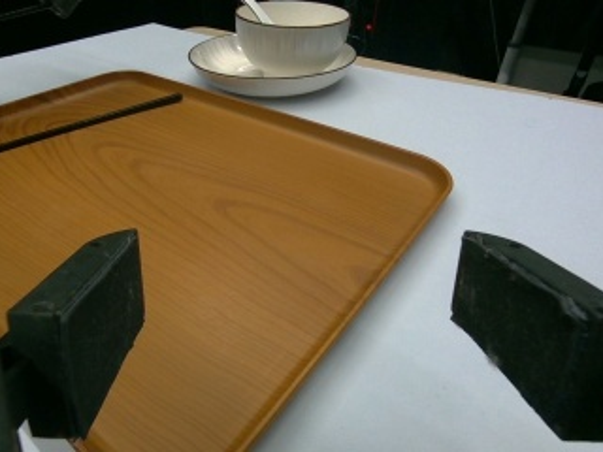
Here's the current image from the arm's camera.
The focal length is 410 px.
The camera's distance to the spot at 32,206 comes out to 0.252 m.
From the lens, the spot at 345,360 is about 0.181 m away.
Between the spot at 93,221 and the spot at 110,106, the one that lies farther from the camera is the spot at 110,106.
